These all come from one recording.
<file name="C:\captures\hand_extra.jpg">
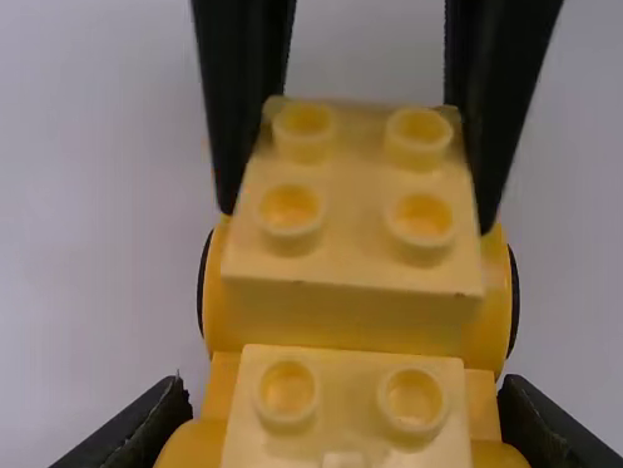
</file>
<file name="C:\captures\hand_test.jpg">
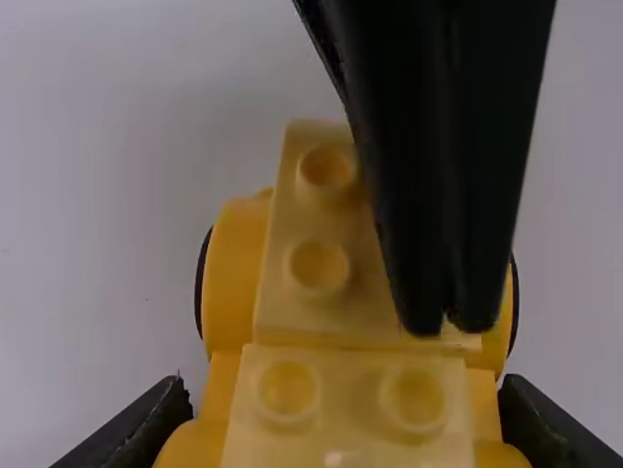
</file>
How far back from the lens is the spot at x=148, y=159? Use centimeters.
about 15.0 cm
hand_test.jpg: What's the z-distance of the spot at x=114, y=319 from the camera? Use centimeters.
about 11.8 cm
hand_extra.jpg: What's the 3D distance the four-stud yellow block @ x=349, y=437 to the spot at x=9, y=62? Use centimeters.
about 19.7 cm
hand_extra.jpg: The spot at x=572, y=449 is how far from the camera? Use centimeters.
about 6.4 cm
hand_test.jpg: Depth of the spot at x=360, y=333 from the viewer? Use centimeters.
about 7.0 cm
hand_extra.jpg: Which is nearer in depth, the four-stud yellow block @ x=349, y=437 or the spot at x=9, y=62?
the four-stud yellow block @ x=349, y=437
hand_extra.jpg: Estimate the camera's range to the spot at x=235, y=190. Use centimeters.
about 7.7 cm
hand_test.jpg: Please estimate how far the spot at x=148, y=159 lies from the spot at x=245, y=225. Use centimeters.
about 7.6 cm
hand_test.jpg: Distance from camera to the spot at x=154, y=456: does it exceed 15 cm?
no
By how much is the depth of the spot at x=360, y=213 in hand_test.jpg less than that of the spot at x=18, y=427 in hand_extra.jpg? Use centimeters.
3.0 cm
